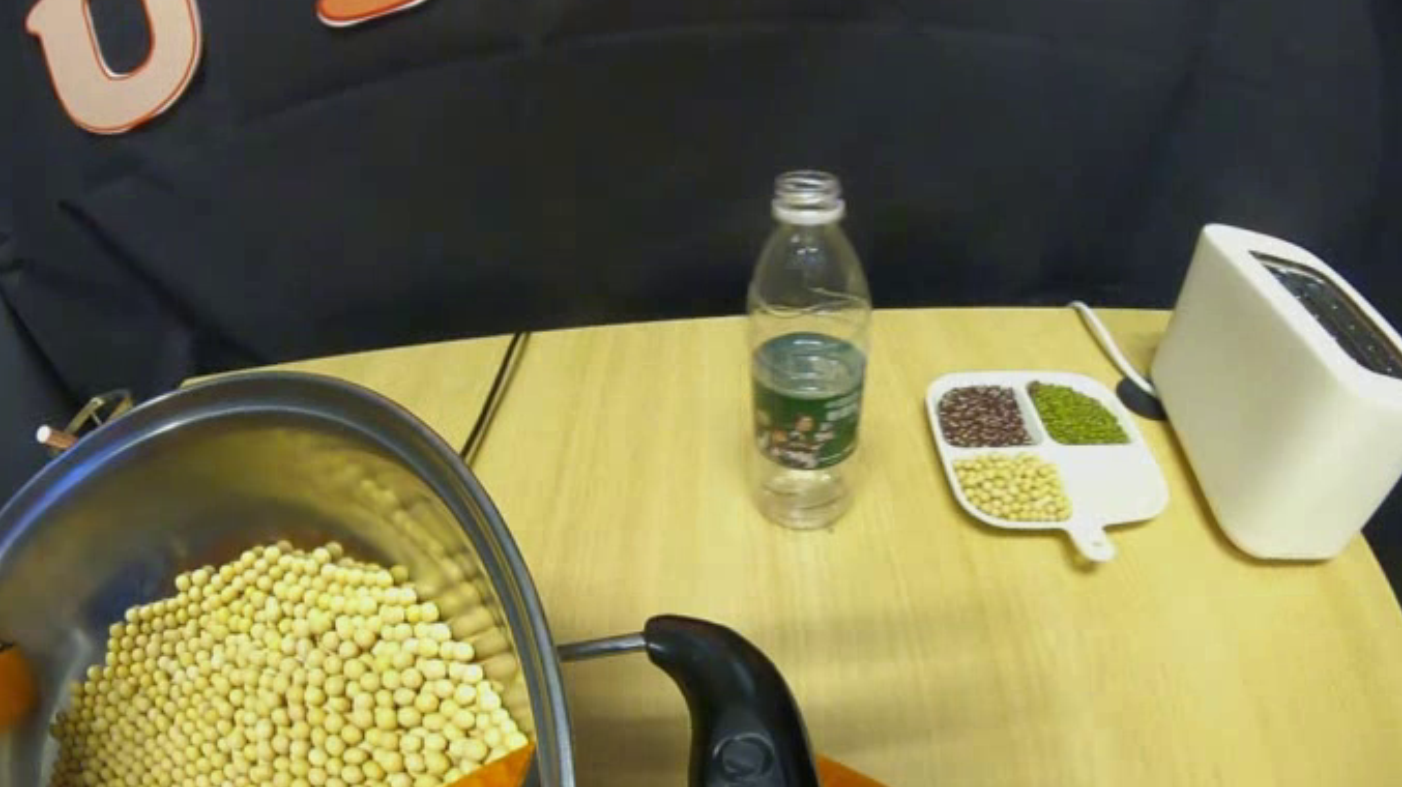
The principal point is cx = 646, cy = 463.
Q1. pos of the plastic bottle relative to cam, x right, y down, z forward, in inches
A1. [3.0, -3.4, 11.5]

